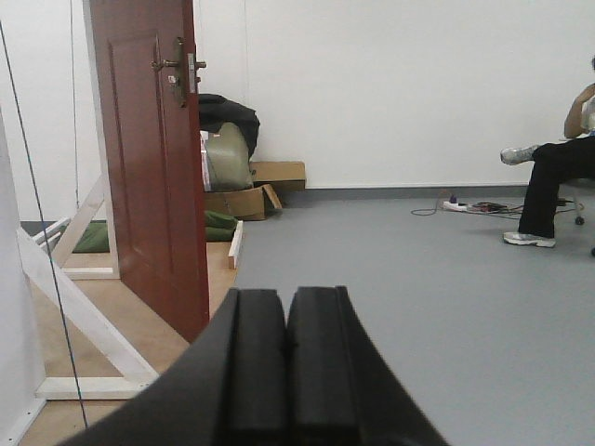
Can you see a free-standing brown door? (Y/N) Y
In this picture, how far from the camera is pixel [578, 31]? Measure in metres. 3.57
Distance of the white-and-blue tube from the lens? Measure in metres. White-and-blue tube not found
